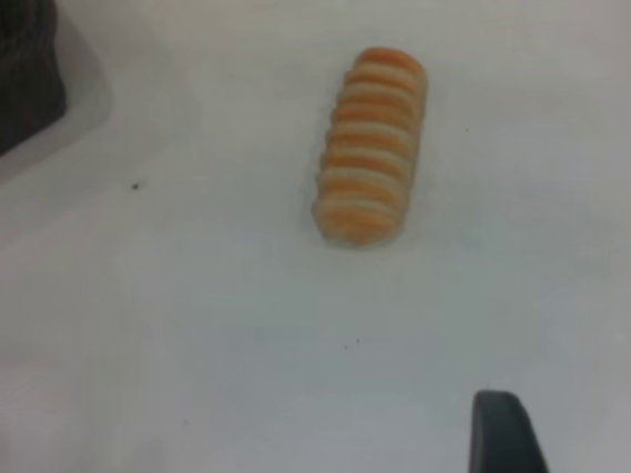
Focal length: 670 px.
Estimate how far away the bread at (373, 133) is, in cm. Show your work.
True span ~ 13.9 cm
Edges: (354, 245), (388, 49)
Span in the image = sqrt((388 - 354)**2 + (245 - 49)**2) = 199 px
Depth = focal length * true span / span in the image = 670 * 13.9 / 199 = 46.8 cm
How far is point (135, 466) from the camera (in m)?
0.42
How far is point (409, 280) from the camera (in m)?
0.46
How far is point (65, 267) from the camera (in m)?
0.47
